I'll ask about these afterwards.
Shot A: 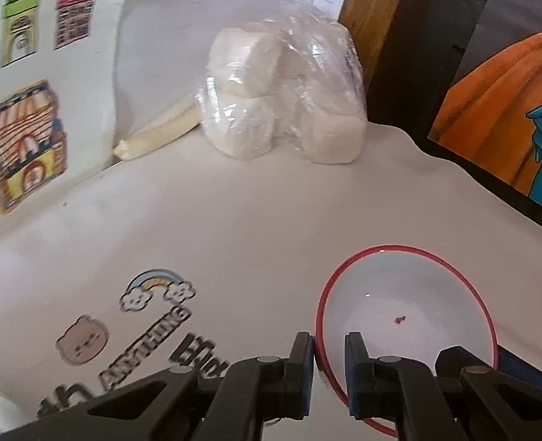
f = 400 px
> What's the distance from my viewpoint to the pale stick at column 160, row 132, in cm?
41.8 centimetres.
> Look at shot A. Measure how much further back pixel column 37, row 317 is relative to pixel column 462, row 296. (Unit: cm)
9.0 centimetres.
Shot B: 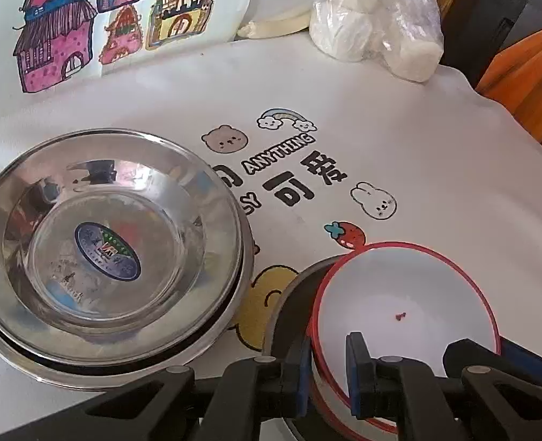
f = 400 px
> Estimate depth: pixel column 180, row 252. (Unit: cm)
22.7 centimetres.
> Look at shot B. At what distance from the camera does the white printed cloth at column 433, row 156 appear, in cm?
40.4 centimetres.
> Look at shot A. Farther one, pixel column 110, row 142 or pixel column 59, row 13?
Pixel column 110, row 142.
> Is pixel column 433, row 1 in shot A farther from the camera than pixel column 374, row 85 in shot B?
Yep.
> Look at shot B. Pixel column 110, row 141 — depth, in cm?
24.5 centimetres.
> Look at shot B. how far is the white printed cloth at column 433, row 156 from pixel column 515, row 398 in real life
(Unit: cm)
36.8 centimetres.
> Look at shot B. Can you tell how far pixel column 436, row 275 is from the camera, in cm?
17.0 centimetres.
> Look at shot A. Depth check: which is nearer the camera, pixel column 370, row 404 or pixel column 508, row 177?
Pixel column 370, row 404.
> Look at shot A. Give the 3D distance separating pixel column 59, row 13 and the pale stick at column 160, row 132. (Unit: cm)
18.3 centimetres.
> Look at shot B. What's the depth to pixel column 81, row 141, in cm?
23.7 centimetres.
